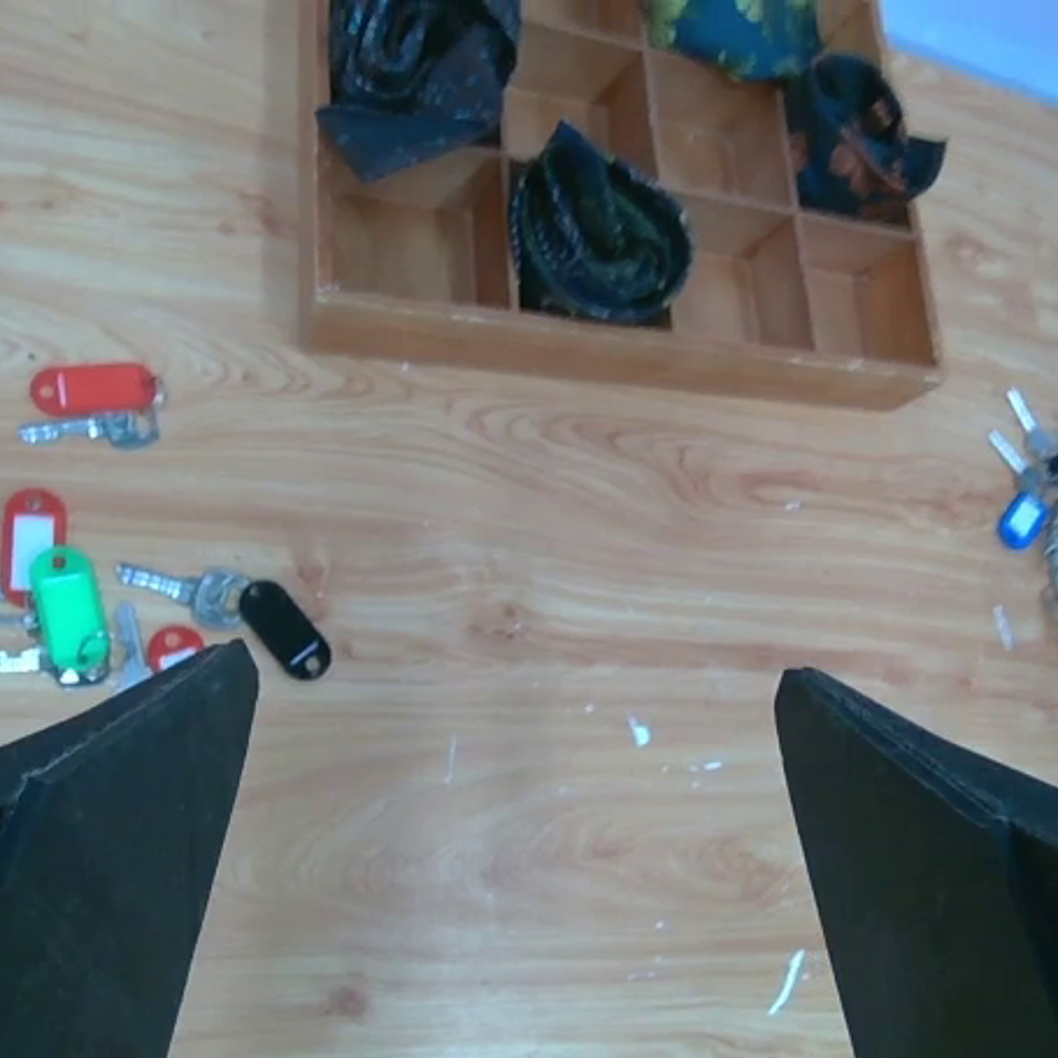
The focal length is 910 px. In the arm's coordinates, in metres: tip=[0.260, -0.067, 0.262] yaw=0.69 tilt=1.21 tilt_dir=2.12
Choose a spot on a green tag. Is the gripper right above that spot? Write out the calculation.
Green tag: pixel (63, 580)
Where the gripper would land: (301, 785)
Error right in the picture ≈ -0.101 m
Error up in the picture ≈ 0.073 m
Picture right, in the arm's axes = (cos(yaw), sin(yaw)) = (cos(0.69), sin(0.69)) = (0.771, 0.637)
Picture up, in the arm's axes = (-sin(yaw), cos(yaw)) = (-0.637, 0.771)
Move = error right × picture right + error up × picture up = -0.101 × (0.771, 0.637) + 0.073 × (-0.637, 0.771) = (-0.124, -0.008) m
New position = tip + move = (0.260, -0.067) + (-0.124, -0.008) = (0.136, -0.075) m
Distance to move = √((-0.124)² + (-0.008)²) = 0.124 m
Lined up (within 0.02 m)? 0.124 ≥ 0.02, so no
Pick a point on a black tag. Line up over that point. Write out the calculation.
Black tag: pixel (263, 605)
Where the gripper would land: (301, 785)
Error right in the picture ≈ -0.023 m
Error up in the picture ≈ 0.072 m
Picture right, in the arm's axes = (cos(yaw), sin(yaw)) = (cos(0.69), sin(0.69)) = (0.771, 0.637)
Picture up, in the arm's axes = (-sin(yaw), cos(yaw)) = (-0.637, 0.771)
Move = error right × picture right + error up × picture up = -0.023 × (0.771, 0.637) + 0.072 × (-0.637, 0.771) = (-0.064, 0.041) m
New position = tip + move = (0.260, -0.067) + (-0.064, 0.041) = (0.196, -0.026) m
Distance to move = √((-0.064)² + 0.041²) = 0.076 m
Already lined up (within 0.02 m)? 0.076 ≥ 0.02, so no
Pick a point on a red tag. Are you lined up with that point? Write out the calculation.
Red tag: pixel (68, 389)
Where the gripper would land: (301, 785)
Error right in the picture ≈ -0.112 m
Error up in the picture ≈ 0.153 m
Picture right, in the arm's axes = (cos(yaw), sin(yaw)) = (cos(0.69), sin(0.69)) = (0.771, 0.637)
Picture up, in the arm's axes = (-sin(yaw), cos(yaw)) = (-0.637, 0.771)
Move = error right × picture right + error up × picture up = -0.112 × (0.771, 0.637) + 0.153 × (-0.637, 0.771) = (-0.184, 0.047) m
New position = tip + move = (0.260, -0.067) + (-0.184, 0.047) = (0.076, -0.020) m
Distance to move = √((-0.184)² + 0.047²) = 0.190 m
Lined up (within 0.02 m)? 0.190 ≥ 0.02, so no
